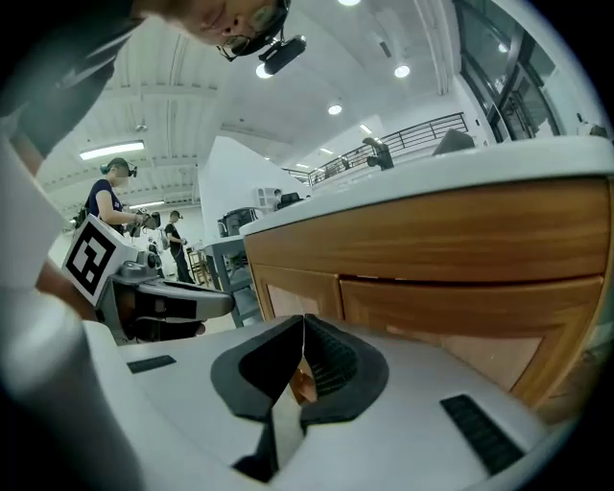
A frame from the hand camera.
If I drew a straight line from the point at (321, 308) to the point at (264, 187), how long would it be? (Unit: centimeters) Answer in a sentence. Measured in 3D, the distance from the point at (321, 308) to the point at (264, 187) is 432.2 centimetres.
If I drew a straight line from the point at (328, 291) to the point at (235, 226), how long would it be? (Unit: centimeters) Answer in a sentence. Measured in 3D, the distance from the point at (328, 291) to the point at (235, 226) is 268.8 centimetres.
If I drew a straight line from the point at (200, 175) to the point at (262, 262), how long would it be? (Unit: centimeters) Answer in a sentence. Measured in 3D, the distance from the point at (200, 175) to the point at (262, 262) is 333.3 centimetres.
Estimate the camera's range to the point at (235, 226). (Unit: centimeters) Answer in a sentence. The z-distance from the camera to the point at (235, 226) is 250.5 centimetres.
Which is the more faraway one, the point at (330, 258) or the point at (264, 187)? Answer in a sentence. Checking the point at (330, 258) against the point at (264, 187), the farther from the camera turns out to be the point at (264, 187).
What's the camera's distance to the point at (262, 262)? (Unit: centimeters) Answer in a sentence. The distance between the lens and the point at (262, 262) is 31.5 centimetres.
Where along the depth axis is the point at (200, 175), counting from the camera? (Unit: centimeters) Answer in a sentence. From where the picture was taken, the point at (200, 175) is about 248.1 centimetres away.
